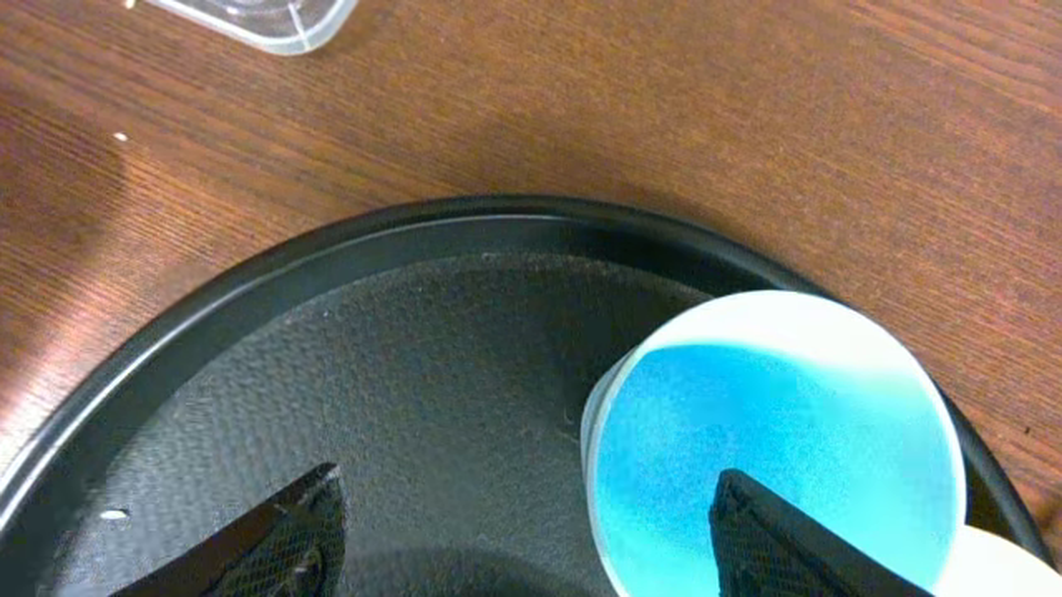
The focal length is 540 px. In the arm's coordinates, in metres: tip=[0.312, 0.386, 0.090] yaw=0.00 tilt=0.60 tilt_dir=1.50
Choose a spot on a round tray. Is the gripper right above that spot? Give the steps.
Round tray: pixel (332, 332)
Spot straight below the gripper: (514, 439)
Gap right in the picture ~ -0.066 m
Gap up in the picture ~ 0.038 m
Picture right, in the arm's axes = (cos(yaw), sin(yaw)) = (cos(0.00), sin(0.00)) = (1.000, 0.000)
Picture up, in the arm's axes = (-sin(yaw), cos(yaw)) = (0.000, 1.000)
Move = gap right * picture right + gap up * picture up = -0.066 * (1.000, 0.000) + 0.038 * (0.000, 1.000) = (-0.066, 0.038) m
Goal = tip + move = (0.312, 0.386) + (-0.066, 0.038) = (0.246, 0.424) m
Distance to move = sqrt((-0.066)**2 + 0.038**2) = 0.076 m
Lined up (within 0.02 m)? 0.076 >= 0.02, so no
